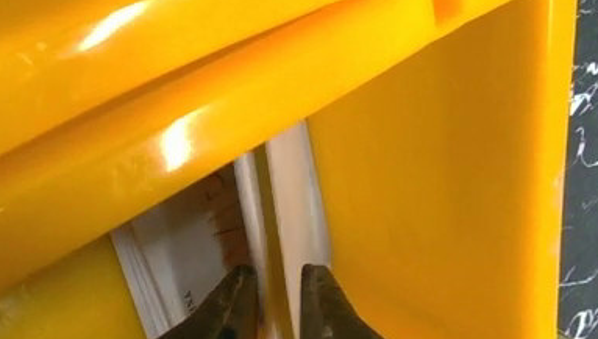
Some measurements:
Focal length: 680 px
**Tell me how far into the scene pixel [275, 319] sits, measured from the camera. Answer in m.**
0.156 m.

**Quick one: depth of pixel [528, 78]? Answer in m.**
0.119 m.

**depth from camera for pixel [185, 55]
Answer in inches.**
2.8 in.

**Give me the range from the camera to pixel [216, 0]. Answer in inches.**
2.8 in.

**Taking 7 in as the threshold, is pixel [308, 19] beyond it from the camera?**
No.

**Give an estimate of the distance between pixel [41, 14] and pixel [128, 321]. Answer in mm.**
120 mm.

